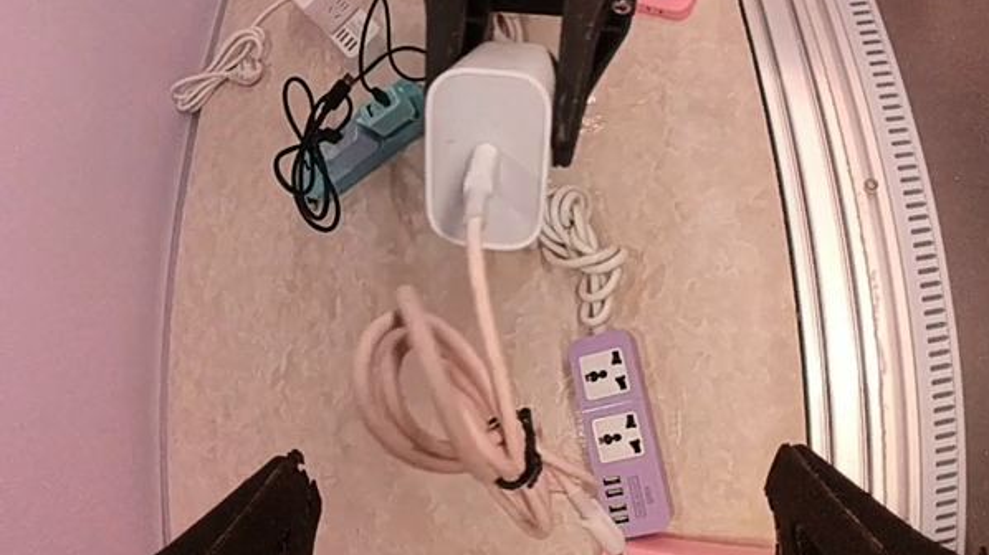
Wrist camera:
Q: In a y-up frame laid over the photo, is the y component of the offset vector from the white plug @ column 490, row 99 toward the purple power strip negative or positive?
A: negative
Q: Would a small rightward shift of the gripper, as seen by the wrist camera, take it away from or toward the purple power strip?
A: toward
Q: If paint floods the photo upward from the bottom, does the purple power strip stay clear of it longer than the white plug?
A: no
